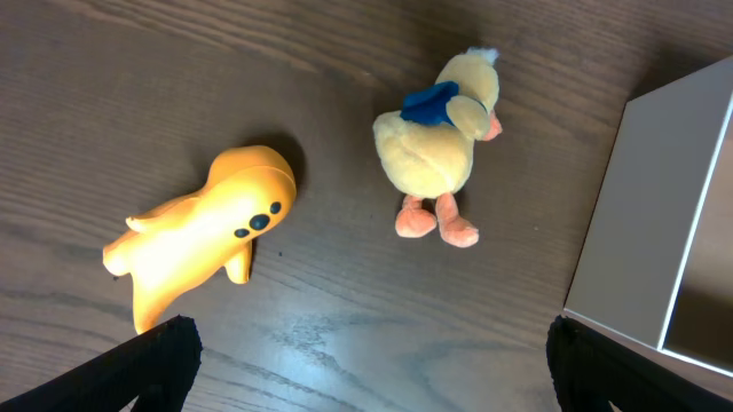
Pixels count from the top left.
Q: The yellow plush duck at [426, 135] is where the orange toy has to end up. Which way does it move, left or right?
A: right
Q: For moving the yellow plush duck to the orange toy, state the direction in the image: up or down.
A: down
